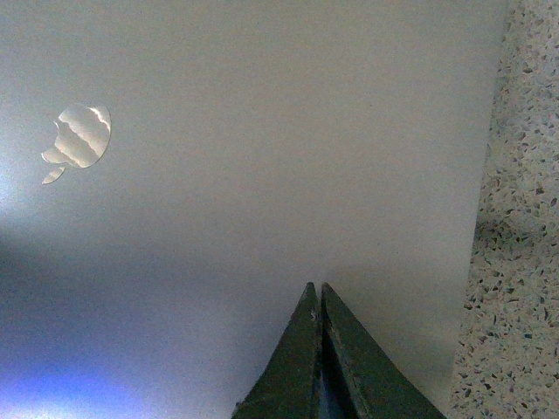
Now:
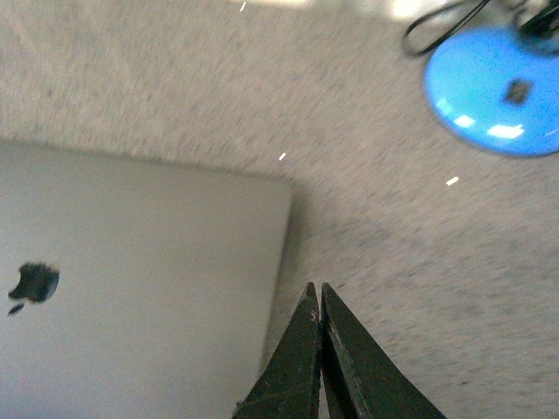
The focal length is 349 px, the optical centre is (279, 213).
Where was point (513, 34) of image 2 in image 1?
out of view
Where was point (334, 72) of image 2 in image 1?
out of view
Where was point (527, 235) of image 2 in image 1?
out of view
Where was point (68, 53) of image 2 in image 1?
out of view
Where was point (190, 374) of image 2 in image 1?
hidden
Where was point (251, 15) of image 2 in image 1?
out of view
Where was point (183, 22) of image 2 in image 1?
out of view
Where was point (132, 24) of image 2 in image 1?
out of view
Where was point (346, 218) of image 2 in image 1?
out of view
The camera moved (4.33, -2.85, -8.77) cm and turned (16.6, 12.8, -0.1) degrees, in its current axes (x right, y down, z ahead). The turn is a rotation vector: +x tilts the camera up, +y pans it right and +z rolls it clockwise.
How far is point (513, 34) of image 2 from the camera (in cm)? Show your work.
Same point in image 1: out of view, so can't triangulate
Depth by eye ≈ 28.5 cm
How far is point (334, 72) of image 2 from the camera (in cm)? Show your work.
Same point in image 1: out of view, so can't triangulate
Depth by eye ≈ 31.7 cm
